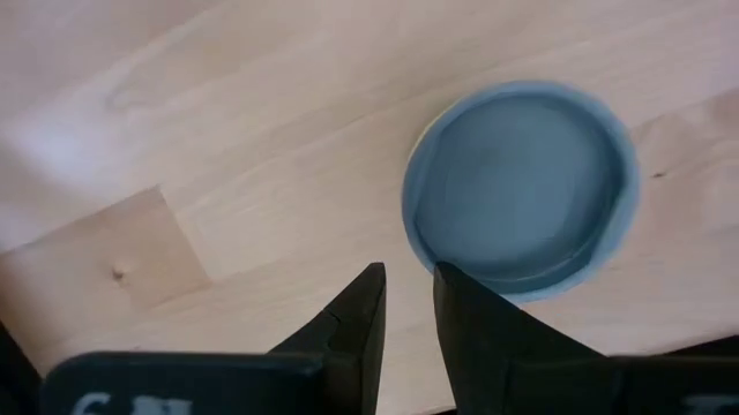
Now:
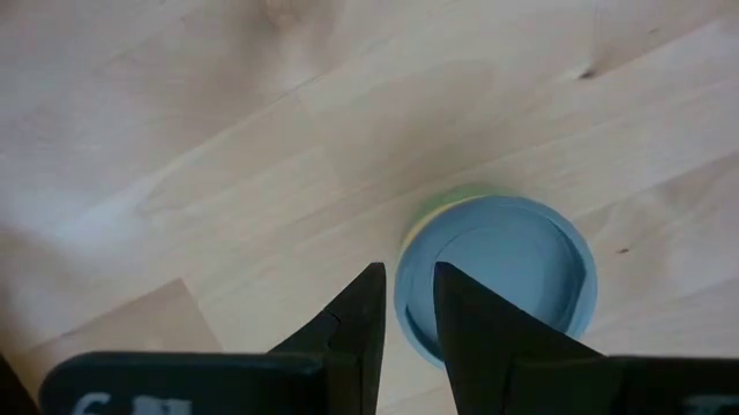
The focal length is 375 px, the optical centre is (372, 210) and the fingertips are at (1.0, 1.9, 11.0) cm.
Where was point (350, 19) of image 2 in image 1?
out of view
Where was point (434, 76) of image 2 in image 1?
out of view
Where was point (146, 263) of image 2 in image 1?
[118, 166]
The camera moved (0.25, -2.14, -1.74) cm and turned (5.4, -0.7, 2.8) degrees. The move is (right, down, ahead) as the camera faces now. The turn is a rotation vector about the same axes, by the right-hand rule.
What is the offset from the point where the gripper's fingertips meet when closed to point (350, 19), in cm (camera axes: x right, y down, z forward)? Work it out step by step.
In image 1: out of view, so can't triangulate
Depth by eye: about 13.7 cm
Right of the camera = (x - centre x) * depth / focal length = (350 - 372) * 13.7 / 375 = -0.8 cm
Down from the camera = (y - centre y) * depth / focal length = (19 - 210) * 13.7 / 375 = -7.0 cm
From the fingertips = (right, down, depth) - fingertips = (-0.8, -7.0, 13.7) - (1.0, 1.9, 11.0) = (-1.8, -8.9, 2.7) cm
Would the fingertips close on that exact spot? no
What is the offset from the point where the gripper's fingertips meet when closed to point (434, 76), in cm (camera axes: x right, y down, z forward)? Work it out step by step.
In image 1: out of view, so can't triangulate
Depth by eye: about 13.9 cm
Right of the camera = (x - centre x) * depth / focal length = (434 - 372) * 13.9 / 375 = 2.3 cm
Down from the camera = (y - centre y) * depth / focal length = (76 - 210) * 13.9 / 375 = -5.0 cm
From the fingertips = (right, down, depth) - fingertips = (2.3, -5.0, 13.9) - (1.0, 1.9, 11.0) = (1.3, -6.9, 2.9) cm
Would the fingertips close on that exact spot? no
